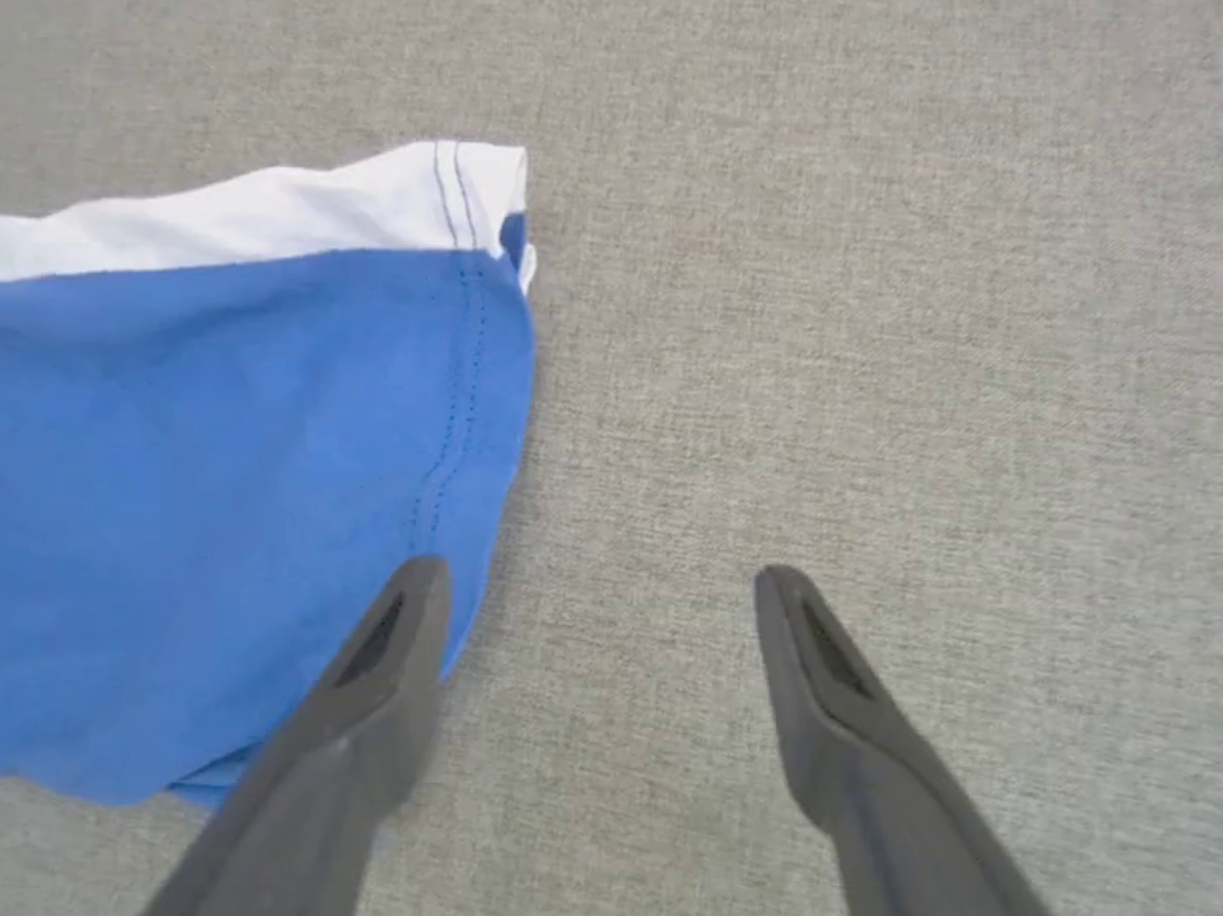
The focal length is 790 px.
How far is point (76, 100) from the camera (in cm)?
23.7
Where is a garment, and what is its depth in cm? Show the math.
Pixel: (2, 478)
Edges: (20, 218), (67, 793)
Span in the image = √((67 − 20)² + (793 − 218)²) = 577 px
Actual span ≈ 14.6 cm
Distance = focal length × actual span / span in the image = 790 × 14.6 / 577 = 20.0 cm
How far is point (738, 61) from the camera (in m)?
0.197
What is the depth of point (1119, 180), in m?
0.172
